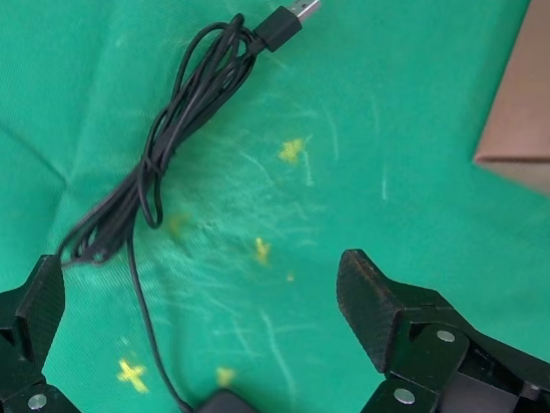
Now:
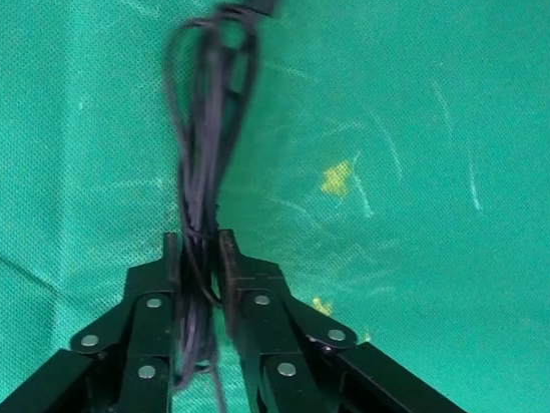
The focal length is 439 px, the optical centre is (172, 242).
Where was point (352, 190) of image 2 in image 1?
[300, 162]
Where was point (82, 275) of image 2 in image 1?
[90, 176]
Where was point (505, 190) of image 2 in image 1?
[405, 191]
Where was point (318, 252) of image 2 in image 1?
[267, 203]
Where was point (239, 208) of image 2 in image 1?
[218, 154]
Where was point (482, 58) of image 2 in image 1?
[408, 89]
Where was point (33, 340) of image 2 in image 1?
[40, 219]
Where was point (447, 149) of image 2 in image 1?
[372, 149]
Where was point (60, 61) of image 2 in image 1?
[110, 4]
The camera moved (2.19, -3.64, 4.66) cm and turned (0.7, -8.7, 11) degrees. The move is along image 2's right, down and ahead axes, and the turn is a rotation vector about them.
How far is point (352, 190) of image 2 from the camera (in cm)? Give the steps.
Same point in image 1: (300, 162)
Lens distortion: small
With the camera's turn undone = (300, 162) rotated by (-0.7, 8.7, -11) degrees = (357, 132)
Parallax in y = 132 - 190 = -58 px
Pixels from centre = 132 - 242 = -110 px
Depth = (focal length * move down - pixels from centre * move ahead) / parallax = (439 * (-3.64) - (-110) * 4.66) / (-58) = (-1597.96 - (-512.6)) / (-58) = -1085.36 / (-58) = 18.7 cm
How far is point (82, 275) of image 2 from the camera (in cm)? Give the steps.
Same point in image 1: (90, 176)
Lens distortion: small
With the camera's turn undone = (90, 176) rotated by (-0.7, 8.7, -11) degrees = (147, 193)
Parallax in y = 193 - 275 = -82 px
Pixels from centre = 193 - 242 = -49 px
Depth = (focal length * move down - pixels from centre * move ahead) / parallax = (439 * (-3.64) - (-49) * 4.66) / (-82) = (-1597.96 - (-228.34)) / (-82) = -1369.62 / (-82) = 16.7 cm
